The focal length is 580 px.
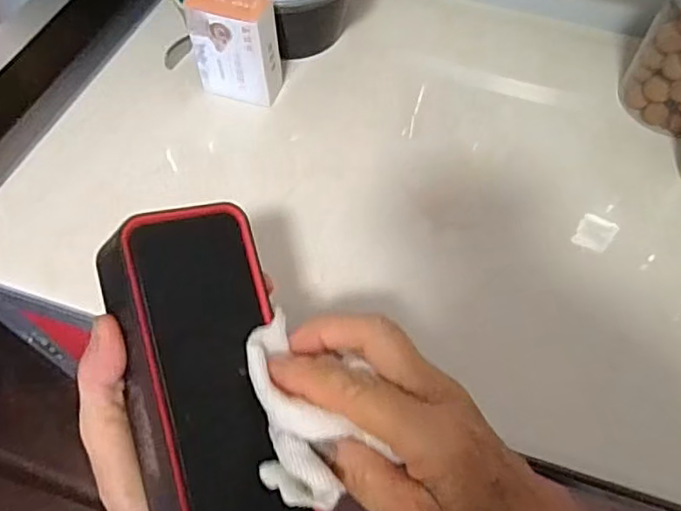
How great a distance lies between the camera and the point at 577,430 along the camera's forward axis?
360mm

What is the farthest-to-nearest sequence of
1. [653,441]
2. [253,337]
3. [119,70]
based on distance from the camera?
[119,70] → [653,441] → [253,337]

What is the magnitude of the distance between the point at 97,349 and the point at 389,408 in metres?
0.127

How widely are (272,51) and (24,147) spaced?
0.201m

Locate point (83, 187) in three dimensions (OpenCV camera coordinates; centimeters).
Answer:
(-18.6, -5.3, 43.5)

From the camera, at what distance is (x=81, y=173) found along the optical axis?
442 mm

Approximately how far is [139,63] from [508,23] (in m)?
0.325

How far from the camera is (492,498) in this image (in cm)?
24.3

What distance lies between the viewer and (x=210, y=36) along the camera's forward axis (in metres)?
0.419

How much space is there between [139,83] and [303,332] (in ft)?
1.027

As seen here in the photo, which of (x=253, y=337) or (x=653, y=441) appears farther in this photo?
(x=653, y=441)

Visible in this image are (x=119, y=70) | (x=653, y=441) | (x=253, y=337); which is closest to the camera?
(x=253, y=337)

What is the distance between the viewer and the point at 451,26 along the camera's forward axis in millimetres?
500

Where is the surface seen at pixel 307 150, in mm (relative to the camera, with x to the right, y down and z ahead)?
(-25, -86, 454)

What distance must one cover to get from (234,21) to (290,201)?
13.5 centimetres

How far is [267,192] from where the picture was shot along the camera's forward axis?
16.74 inches

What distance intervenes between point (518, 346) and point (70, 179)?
1.116 ft

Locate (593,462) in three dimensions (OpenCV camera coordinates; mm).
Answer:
(152, 120, 353)

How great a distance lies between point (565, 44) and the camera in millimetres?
476

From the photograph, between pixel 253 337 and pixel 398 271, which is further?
pixel 398 271

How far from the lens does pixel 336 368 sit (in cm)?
26.3

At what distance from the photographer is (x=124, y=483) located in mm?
282

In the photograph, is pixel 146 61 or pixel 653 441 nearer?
pixel 653 441
